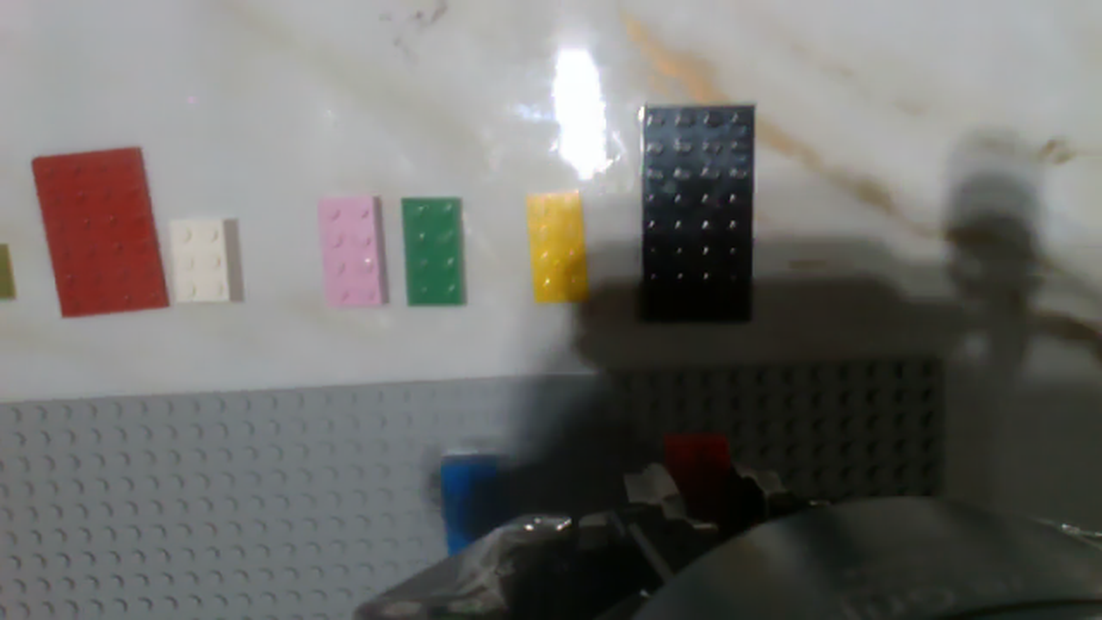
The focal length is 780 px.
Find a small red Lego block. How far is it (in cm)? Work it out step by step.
Position in the image: (93, 190)
Endpoints: (86, 154), (115, 311)
Span in the image = sqrt((115 - 86)^2 + (311 - 154)^2) = 160 px
Physical span: about 4.6 cm
Depth = focal length * physical span / span in the image = 780 * 4.6 / 160 = 22.4 cm
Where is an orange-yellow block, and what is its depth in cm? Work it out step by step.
Position in the image: (557, 231)
Endpoints: (553, 193), (561, 301)
Span in the image = sqrt((561 - 553)^2 + (301 - 193)^2) = 108 px
Physical span: about 3.1 cm
Depth = focal length * physical span / span in the image = 780 * 3.1 / 108 = 22.4 cm
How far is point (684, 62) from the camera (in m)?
0.223
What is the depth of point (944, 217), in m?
0.227
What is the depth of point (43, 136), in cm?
22.9
